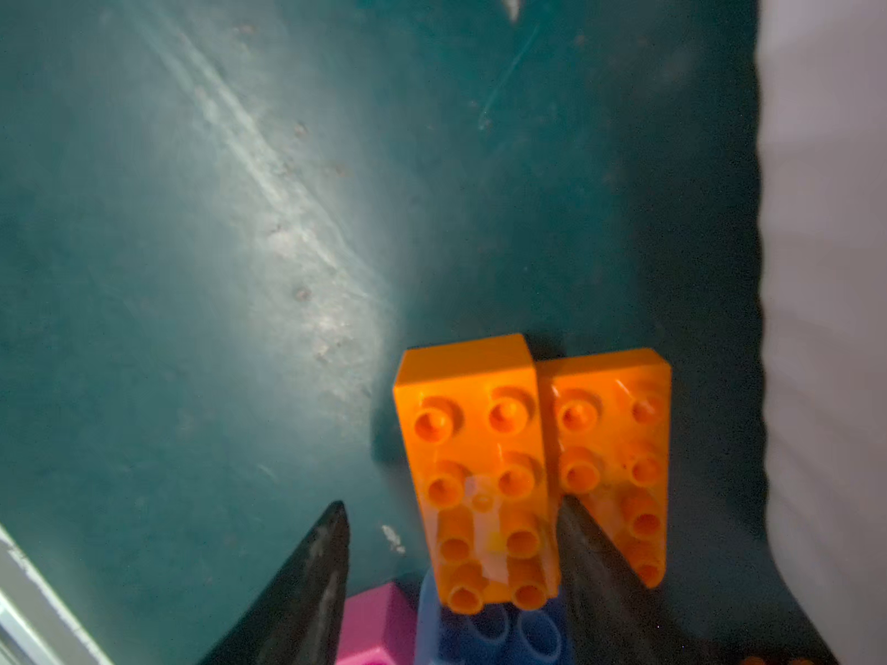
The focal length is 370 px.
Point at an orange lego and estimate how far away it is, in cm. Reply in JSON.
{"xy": [466, 389], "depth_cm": 8.4}
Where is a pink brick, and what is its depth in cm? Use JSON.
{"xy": [377, 635], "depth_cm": 11.2}
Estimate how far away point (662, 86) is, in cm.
8.1
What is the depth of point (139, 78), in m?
0.084
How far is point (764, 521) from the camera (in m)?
0.113
